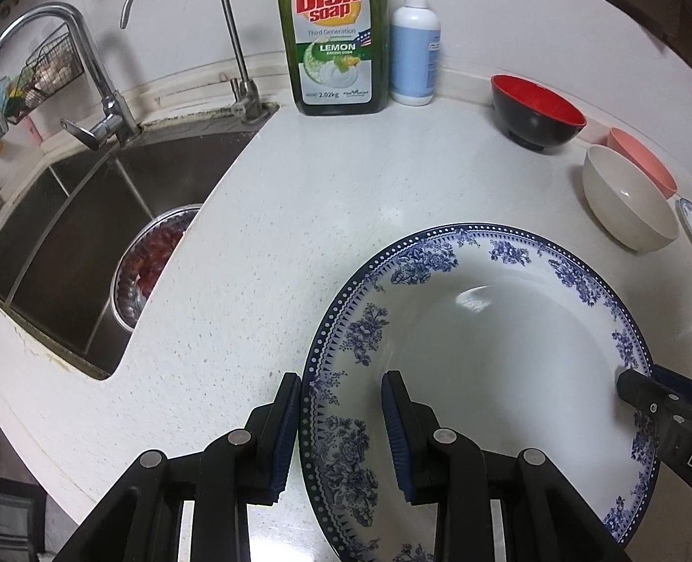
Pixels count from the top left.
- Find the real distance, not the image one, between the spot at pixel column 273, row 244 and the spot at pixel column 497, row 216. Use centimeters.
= 17.1
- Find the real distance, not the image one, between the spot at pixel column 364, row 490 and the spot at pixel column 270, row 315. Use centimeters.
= 11.2
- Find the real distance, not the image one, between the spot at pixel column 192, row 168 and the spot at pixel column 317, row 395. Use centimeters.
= 42.7
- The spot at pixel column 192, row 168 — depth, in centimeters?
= 39.8
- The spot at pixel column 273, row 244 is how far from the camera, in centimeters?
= 20.3
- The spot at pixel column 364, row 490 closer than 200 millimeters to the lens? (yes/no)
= Yes.
